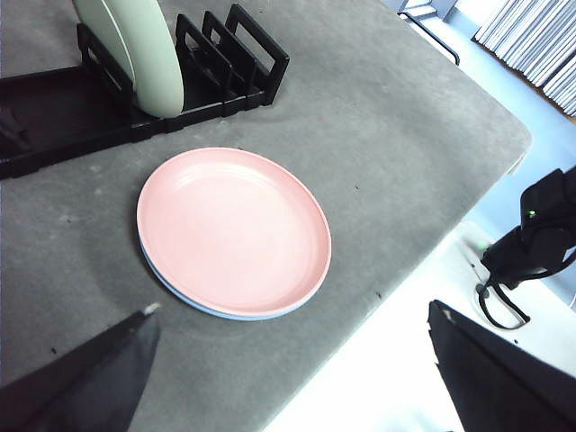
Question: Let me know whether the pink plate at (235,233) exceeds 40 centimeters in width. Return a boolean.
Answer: False

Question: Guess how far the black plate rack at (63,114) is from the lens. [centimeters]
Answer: Approx. 45.0 centimeters.

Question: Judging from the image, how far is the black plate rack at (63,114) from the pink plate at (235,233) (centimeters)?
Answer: Approx. 23.0 centimeters.

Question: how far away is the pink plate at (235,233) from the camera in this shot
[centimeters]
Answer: Approx. 43.9 centimeters.

